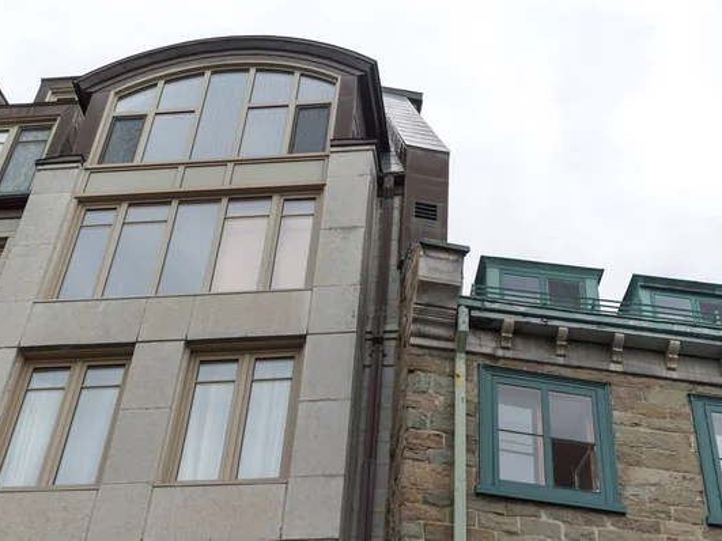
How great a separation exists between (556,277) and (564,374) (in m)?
3.14

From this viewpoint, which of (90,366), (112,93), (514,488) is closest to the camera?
(514,488)

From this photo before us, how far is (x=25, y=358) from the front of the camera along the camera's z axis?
1710 cm

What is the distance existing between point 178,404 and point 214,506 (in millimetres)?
2163

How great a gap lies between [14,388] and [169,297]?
308 centimetres

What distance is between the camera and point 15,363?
1687 centimetres

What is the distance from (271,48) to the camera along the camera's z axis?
835 inches

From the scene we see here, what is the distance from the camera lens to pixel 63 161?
19.9 metres

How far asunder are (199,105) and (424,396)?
928 centimetres

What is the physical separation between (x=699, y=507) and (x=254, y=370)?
293 inches

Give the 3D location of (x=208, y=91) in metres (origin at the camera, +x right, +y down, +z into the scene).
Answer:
(-3.34, -3.92, 20.87)

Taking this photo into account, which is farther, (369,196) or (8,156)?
(8,156)

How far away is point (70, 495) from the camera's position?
1490cm

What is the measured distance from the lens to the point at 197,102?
67.9ft

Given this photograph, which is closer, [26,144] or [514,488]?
[514,488]

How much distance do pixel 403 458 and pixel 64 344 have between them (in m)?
6.69

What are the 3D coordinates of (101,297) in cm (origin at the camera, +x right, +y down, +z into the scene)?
(-478, 49, 1753)

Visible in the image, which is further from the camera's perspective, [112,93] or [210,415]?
[112,93]

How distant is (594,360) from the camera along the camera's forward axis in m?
15.2

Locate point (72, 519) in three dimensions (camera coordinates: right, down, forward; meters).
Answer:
(-4.42, 3.83, 14.62)

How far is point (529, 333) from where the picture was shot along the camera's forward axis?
15317 mm

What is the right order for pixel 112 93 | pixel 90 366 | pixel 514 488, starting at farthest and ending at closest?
pixel 112 93, pixel 90 366, pixel 514 488

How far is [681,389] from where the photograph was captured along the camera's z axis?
15028 mm
